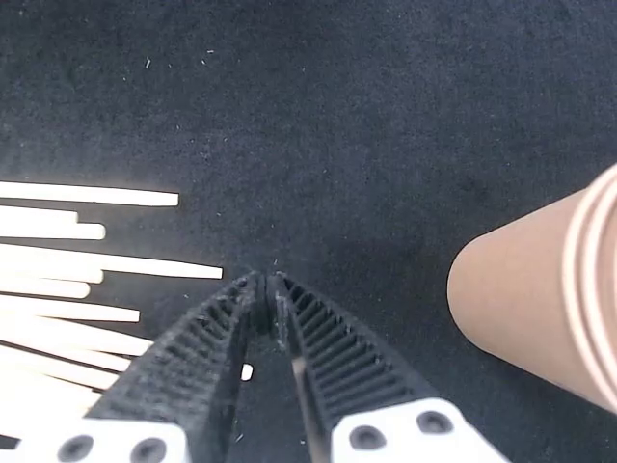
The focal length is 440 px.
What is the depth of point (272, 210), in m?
0.175
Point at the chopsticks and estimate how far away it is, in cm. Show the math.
Position in the image: (58, 232)
Edge pixels: (51, 238), (53, 209)
Apparent size = sqrt((53 - 51)^2 + (238 - 209)^2) = 29 px
Real size ≈ 1.1 cm
Distance from the camera = focal length * real size / apparent size = 440 * 1.1 / 29 = 16.7 cm
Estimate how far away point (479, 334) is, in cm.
15.5
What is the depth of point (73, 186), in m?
0.171
